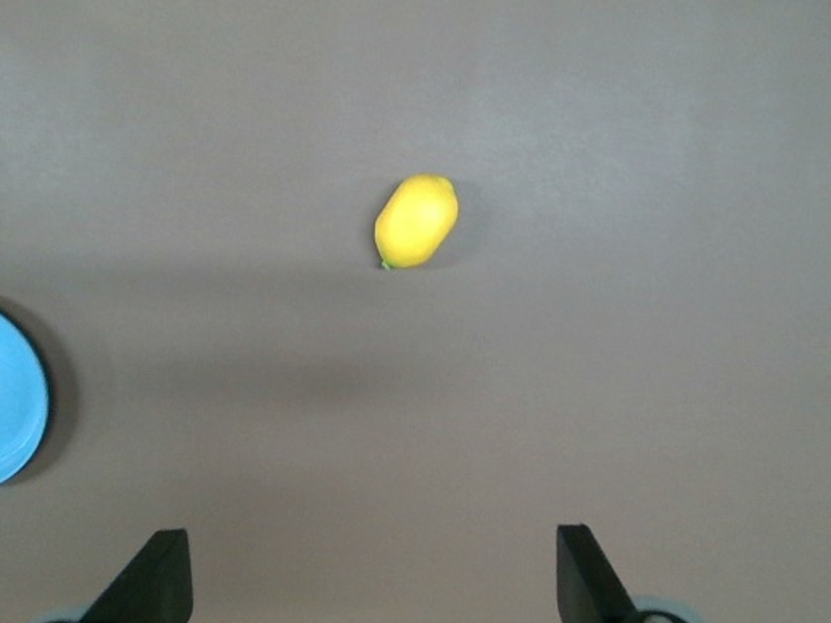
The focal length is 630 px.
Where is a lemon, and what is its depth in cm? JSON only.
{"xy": [417, 218], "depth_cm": 51.2}
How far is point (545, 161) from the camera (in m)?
0.56
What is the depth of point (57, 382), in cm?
60.6
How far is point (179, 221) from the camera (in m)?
0.58
